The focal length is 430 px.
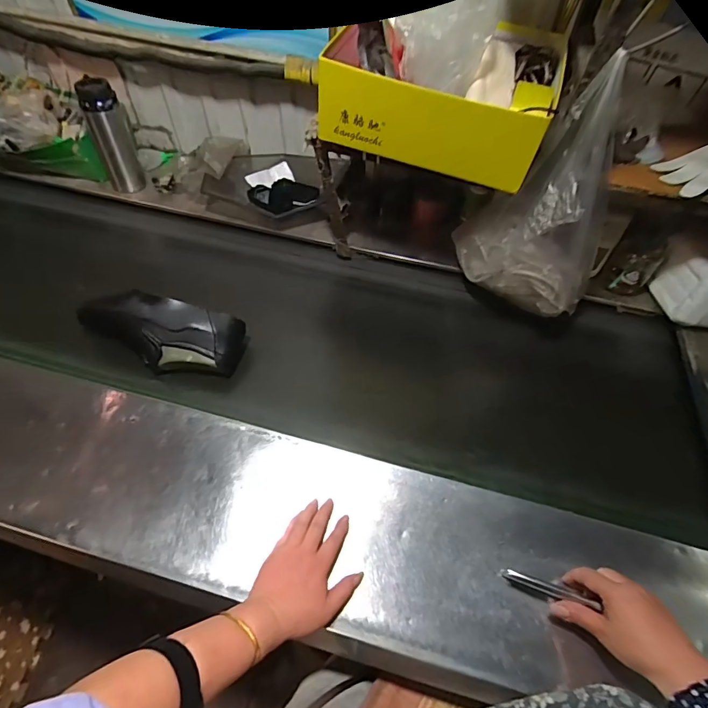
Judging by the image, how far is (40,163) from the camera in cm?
102.6

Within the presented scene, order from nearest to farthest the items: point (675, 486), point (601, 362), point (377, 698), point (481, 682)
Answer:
point (481, 682)
point (377, 698)
point (675, 486)
point (601, 362)

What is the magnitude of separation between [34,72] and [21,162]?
268 millimetres

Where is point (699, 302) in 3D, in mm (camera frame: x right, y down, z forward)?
(628, -93, 774)

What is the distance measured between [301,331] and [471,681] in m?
0.65

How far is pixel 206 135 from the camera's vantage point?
1091 mm

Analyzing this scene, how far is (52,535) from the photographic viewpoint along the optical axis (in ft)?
1.82

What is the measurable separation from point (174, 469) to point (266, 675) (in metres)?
0.83

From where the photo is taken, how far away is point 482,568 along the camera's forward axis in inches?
22.48

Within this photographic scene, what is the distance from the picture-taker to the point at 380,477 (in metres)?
0.62

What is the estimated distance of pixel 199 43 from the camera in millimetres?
907

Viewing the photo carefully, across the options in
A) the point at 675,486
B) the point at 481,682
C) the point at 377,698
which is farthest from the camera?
the point at 675,486

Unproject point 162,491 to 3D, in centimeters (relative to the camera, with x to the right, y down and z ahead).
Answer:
(-26.8, 19.2, 59.7)

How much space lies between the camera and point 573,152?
1.959 ft

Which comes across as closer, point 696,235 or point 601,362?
point 696,235

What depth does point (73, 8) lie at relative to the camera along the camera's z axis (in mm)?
935

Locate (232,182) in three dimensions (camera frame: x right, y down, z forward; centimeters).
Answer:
(-28.7, -40.4, 100.6)

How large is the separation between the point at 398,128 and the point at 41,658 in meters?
1.53

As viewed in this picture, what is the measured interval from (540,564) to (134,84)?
131.5 centimetres

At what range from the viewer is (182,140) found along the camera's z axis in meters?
1.12

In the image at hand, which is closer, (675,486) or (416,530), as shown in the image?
(416,530)

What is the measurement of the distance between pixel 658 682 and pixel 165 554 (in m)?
0.57

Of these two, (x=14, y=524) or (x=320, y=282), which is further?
(x=320, y=282)
